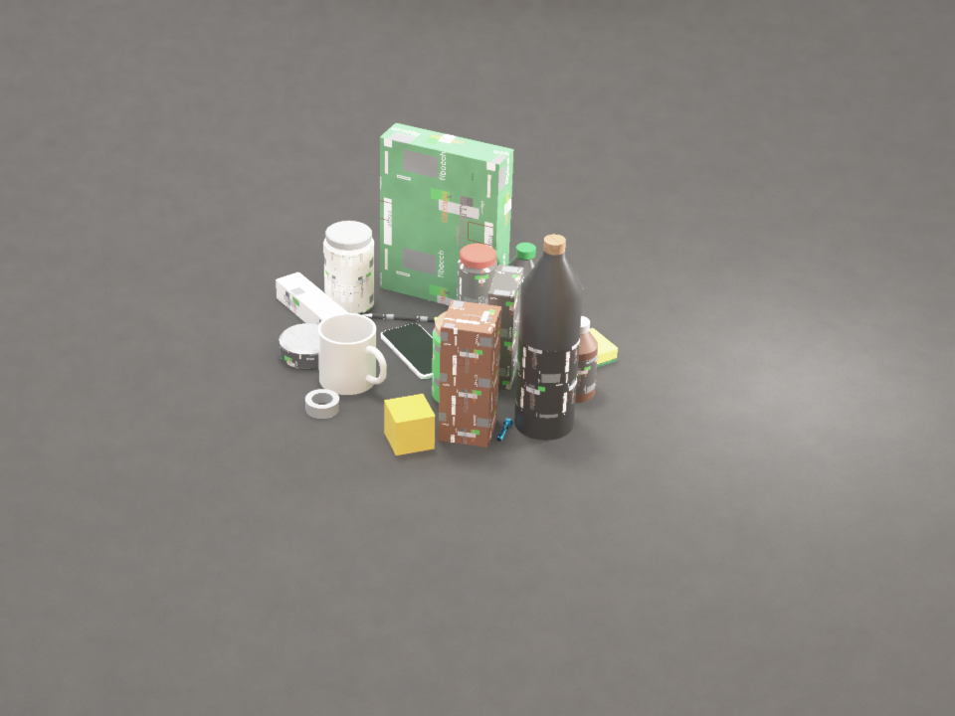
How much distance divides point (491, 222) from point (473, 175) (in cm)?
8.1

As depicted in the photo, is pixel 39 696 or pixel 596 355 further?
pixel 596 355

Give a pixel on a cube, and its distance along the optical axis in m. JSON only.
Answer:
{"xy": [409, 425], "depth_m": 2.554}

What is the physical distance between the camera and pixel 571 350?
2.546m

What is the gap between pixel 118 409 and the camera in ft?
8.701

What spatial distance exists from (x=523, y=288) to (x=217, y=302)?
627 mm

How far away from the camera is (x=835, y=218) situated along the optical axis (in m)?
3.207

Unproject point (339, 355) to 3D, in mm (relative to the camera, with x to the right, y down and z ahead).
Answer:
(-204, -4, 2662)

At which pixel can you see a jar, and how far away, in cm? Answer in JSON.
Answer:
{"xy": [349, 266], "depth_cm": 282.8}

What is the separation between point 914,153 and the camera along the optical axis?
3432 mm

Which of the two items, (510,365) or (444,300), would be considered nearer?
(510,365)

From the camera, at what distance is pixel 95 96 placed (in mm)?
3538

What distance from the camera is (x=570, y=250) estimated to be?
308.5cm

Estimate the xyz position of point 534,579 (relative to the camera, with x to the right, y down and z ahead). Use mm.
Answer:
(75, 291, 2357)

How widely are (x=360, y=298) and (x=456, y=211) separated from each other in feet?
0.690

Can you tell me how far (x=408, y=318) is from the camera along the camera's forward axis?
2.874 m

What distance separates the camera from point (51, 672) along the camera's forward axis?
2185mm

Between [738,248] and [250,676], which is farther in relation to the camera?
[738,248]

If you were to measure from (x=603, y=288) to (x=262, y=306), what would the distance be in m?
0.564
